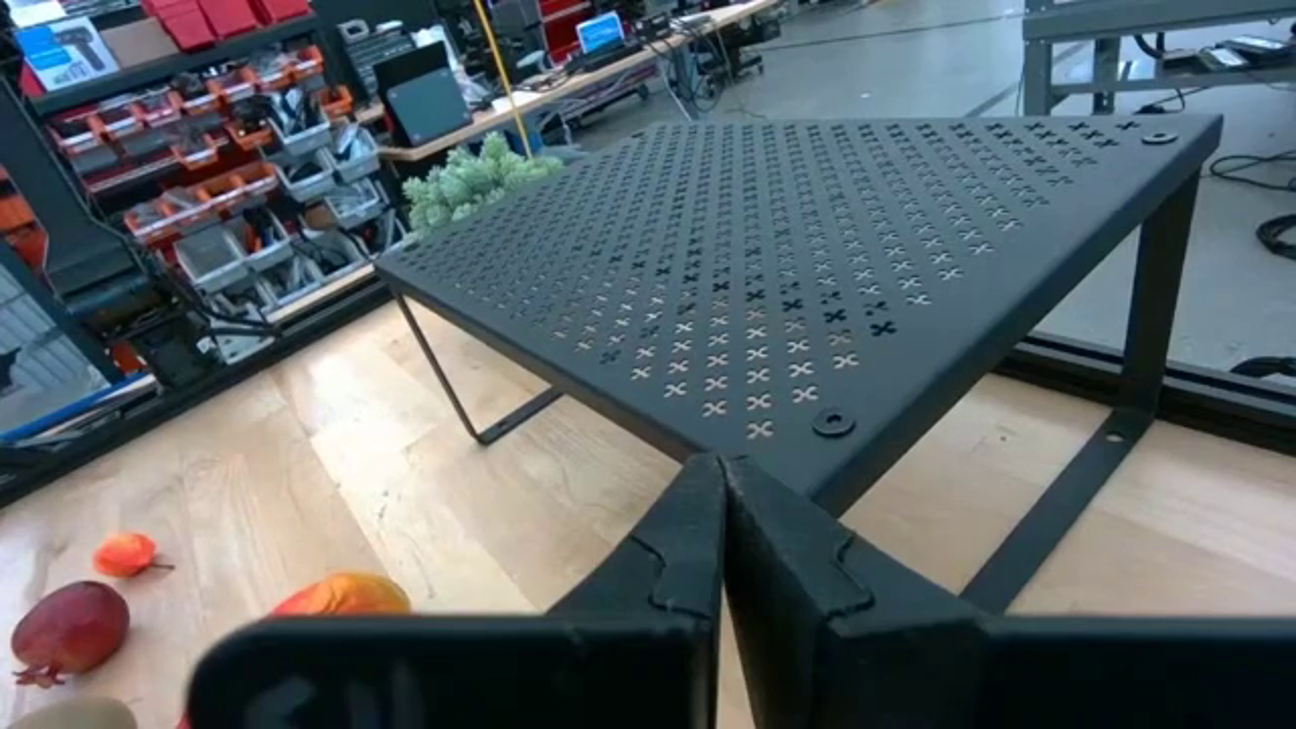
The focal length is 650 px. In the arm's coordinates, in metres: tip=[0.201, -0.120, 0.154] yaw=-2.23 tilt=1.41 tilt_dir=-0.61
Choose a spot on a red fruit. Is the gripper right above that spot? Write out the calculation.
Red fruit: at (69, 634)
Where the gripper would land: below the image
Offset right in the image ≈ -0.376 m
Offset up in the image ≈ 0.141 m
Image right, in the arm's axes = (cos(yaw), sin(yaw)) = (cos(-2.23), sin(-2.23)) = (-0.612, -0.790)
Image up, in the arm's axes = (-sin(yaw), cos(yaw)) = (0.790, -0.612)
Move = offset right × image right + offset up × image up = -0.376 × (-0.612, -0.790) + 0.141 × (0.790, -0.612) = (0.342, 0.211) m
Goal = tip + move = (0.201, -0.120) + (0.342, 0.211) = (0.543, 0.091) m
Length of the move = √(0.342² + 0.211²) = 0.402 m
Lined up (within 0.02 m)? 0.402 ≥ 0.02, so no
